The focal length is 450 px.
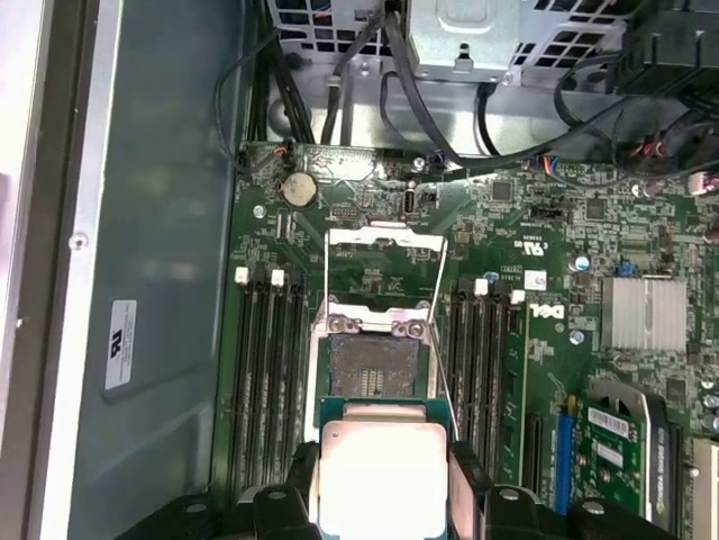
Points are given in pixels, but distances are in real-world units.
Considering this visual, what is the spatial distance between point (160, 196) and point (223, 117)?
0.291 ft

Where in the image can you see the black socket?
[370,368]

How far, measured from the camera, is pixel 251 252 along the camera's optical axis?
0.879 feet

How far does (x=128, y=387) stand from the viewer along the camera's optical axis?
0.162 m

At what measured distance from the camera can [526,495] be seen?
10.6 cm

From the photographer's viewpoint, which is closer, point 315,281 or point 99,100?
point 99,100

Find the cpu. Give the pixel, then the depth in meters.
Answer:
[382, 475], 0.147 meters

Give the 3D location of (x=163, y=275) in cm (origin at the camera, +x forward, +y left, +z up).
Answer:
(18.7, 8.1, 0.0)

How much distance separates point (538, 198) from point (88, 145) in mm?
239

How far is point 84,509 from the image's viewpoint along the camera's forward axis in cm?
14.0

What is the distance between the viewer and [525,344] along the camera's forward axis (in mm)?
234

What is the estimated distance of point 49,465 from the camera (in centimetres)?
11.3

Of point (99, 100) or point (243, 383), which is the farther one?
point (243, 383)

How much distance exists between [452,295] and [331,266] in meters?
0.073

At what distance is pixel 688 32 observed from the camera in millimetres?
202

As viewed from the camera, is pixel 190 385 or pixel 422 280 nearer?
pixel 190 385

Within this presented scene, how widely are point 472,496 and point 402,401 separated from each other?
0.046 metres

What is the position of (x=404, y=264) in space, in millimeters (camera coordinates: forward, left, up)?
(268, -29, 6)

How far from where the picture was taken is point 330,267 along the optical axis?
0.877 feet
